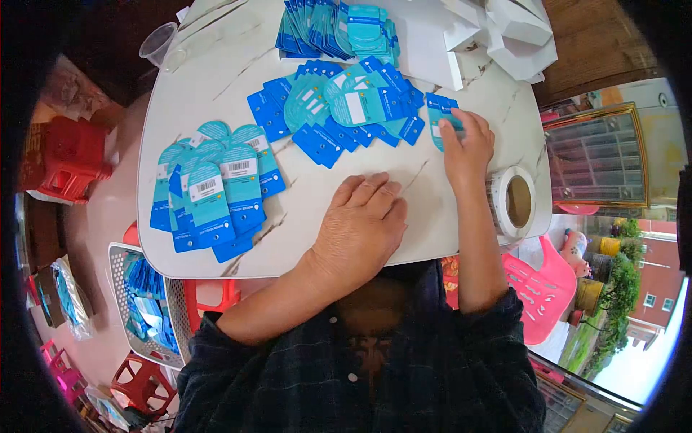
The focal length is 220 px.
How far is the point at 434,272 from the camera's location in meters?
0.36

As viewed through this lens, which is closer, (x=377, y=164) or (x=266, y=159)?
(x=266, y=159)

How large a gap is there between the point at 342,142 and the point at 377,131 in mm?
49

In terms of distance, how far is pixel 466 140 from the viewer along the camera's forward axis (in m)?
0.26

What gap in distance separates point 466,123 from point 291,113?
0.23 metres

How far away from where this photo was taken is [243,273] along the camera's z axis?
0.764 ft

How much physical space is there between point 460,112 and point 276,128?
0.838 feet

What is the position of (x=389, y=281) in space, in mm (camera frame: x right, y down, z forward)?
(55, 100, 358)

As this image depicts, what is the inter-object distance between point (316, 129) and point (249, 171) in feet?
0.29

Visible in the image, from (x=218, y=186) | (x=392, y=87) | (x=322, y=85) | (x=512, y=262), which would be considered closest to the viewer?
(x=218, y=186)

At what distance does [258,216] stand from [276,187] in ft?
0.12

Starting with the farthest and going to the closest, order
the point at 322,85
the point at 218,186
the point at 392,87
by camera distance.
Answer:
1. the point at 392,87
2. the point at 322,85
3. the point at 218,186

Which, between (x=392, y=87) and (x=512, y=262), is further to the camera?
(x=512, y=262)

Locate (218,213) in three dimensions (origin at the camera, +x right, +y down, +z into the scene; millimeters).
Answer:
(-150, -8, 209)

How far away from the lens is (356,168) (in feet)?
0.87

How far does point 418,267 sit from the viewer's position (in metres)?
0.38

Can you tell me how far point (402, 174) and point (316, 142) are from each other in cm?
11.7

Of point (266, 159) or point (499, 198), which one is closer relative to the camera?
point (266, 159)

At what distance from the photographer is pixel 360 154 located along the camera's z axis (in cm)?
26.3

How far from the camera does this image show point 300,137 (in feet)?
0.77

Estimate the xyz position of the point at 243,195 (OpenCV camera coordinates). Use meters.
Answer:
(-0.124, -0.027, 0.221)

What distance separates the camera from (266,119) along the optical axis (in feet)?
0.74

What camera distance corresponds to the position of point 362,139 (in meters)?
0.26
